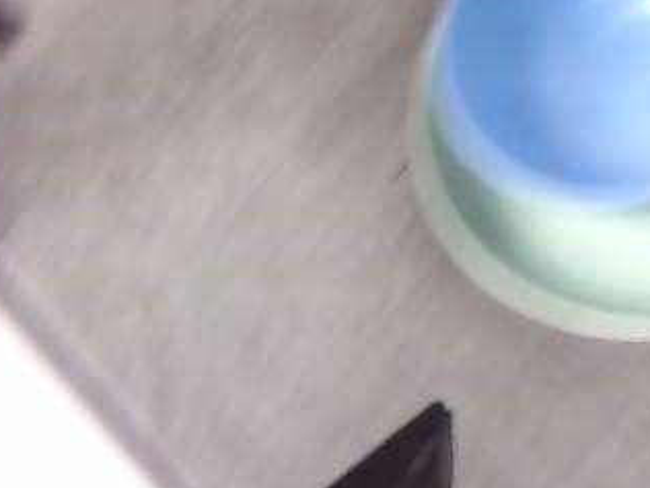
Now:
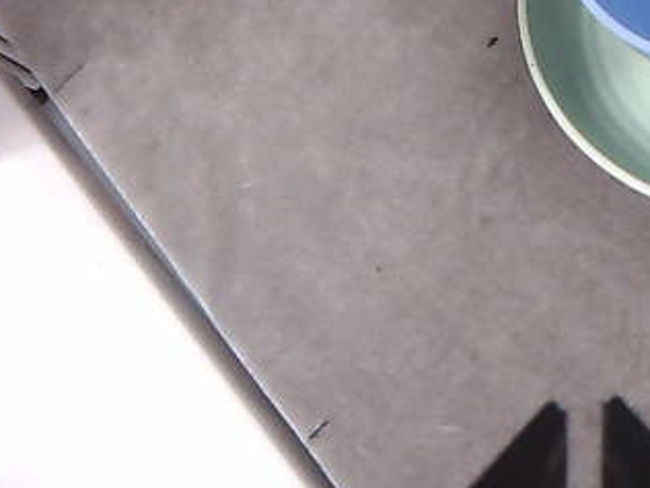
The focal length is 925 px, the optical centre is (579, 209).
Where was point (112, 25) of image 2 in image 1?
[41, 179]
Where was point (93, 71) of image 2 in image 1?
[27, 223]
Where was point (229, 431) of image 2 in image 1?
out of view
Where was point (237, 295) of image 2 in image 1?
[175, 437]
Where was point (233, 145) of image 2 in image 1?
[162, 290]
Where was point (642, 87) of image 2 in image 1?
[539, 206]
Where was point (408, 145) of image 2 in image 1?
[328, 277]
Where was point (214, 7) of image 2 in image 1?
[136, 157]
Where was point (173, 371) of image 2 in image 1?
out of view
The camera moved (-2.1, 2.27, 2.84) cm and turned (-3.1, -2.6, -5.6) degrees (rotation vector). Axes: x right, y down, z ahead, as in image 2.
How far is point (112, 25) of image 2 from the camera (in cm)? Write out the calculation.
Same point in image 1: (41, 179)
Lens distortion: small
With the camera's turn undone = (41, 179) rotated by (3.1, 2.6, 5.6) degrees = (101, 81)
Shift in y = 81 - 25 = 56 px
Pixels from centre = 81 - 209 = -128 px
Depth = (focal length · move down - pixels from centre · move ahead) / shift = (925 · 2.27 - (-128) · 2.84) / 56 = (2099.75 - (-363.52)) / 56 = 2463.27 / 56 = 44.0 cm
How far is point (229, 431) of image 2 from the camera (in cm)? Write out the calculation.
Same point in image 1: out of view, so can't triangulate
Depth by eye ≈ 33.5 cm
